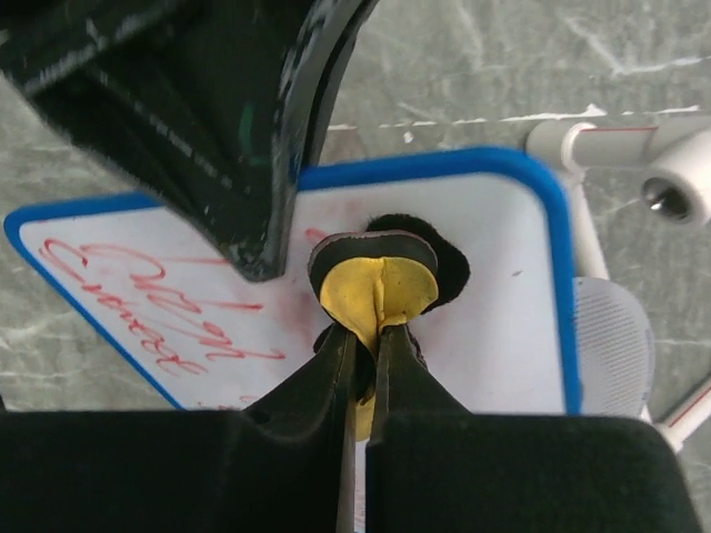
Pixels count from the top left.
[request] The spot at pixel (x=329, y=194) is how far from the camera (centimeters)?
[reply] approx. 13.3 centimeters
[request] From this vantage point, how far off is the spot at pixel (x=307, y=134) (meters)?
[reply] approx. 0.125 meters
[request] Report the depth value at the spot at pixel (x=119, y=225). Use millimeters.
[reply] approx. 167 millimeters
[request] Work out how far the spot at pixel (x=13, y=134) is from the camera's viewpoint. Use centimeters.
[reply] approx. 25.1 centimeters
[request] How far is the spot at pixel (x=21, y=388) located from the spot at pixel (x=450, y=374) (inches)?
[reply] approx. 9.9 inches
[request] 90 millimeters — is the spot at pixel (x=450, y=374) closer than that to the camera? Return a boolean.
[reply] false
